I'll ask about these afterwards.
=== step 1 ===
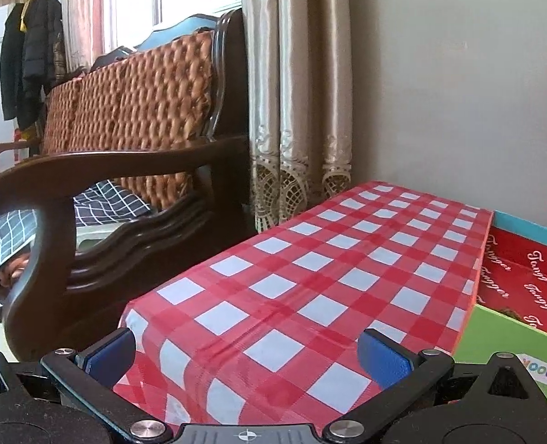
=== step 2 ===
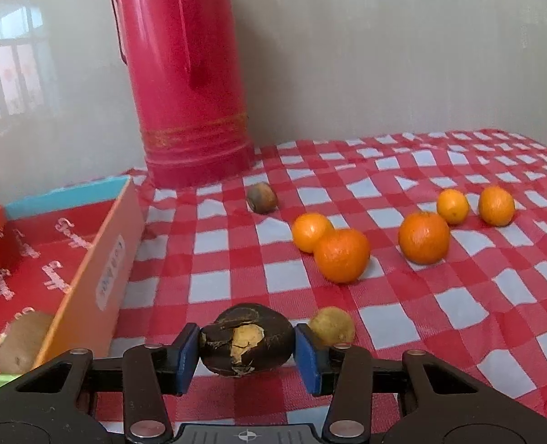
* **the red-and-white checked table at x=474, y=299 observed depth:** 202 mm
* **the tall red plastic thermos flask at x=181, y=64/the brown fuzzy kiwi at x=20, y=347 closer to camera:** The brown fuzzy kiwi
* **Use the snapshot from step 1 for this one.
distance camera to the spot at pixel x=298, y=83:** 603 mm
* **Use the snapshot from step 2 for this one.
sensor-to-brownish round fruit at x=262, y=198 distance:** 322 mm
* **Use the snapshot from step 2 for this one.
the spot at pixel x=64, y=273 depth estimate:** 265 mm
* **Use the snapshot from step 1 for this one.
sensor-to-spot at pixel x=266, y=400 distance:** 190 mm
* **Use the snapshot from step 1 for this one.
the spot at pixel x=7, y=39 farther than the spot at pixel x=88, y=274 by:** 854 mm
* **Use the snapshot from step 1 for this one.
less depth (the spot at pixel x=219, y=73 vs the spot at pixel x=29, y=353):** The spot at pixel x=29, y=353
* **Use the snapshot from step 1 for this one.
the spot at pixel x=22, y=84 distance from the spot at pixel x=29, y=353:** 1787 mm
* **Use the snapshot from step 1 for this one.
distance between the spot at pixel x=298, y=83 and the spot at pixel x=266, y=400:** 559 mm
